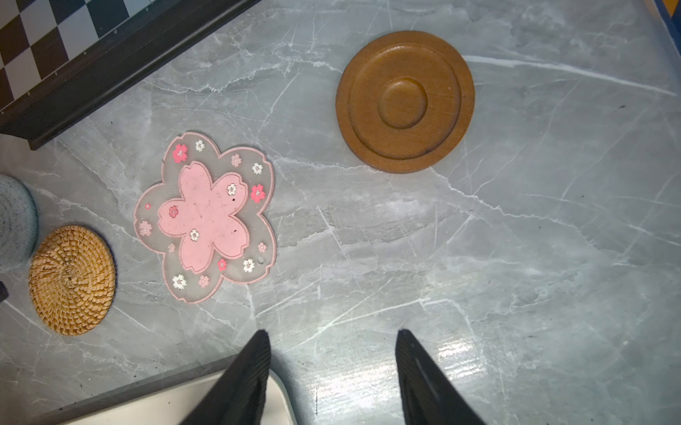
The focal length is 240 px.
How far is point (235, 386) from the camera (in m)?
0.066
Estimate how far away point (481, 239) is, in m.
0.193
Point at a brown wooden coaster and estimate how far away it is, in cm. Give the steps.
Pixel: (405, 102)
Edge pixels: (357, 53), (452, 148)
Size in pixels = sqrt((452 - 357)^2 + (148 - 53)^2) = 134 px
Actual size ≈ 10.9 cm
Distance from the camera = focal length * actual size / size in pixels = 240 * 10.9 / 134 = 19.5 cm
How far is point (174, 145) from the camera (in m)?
0.240
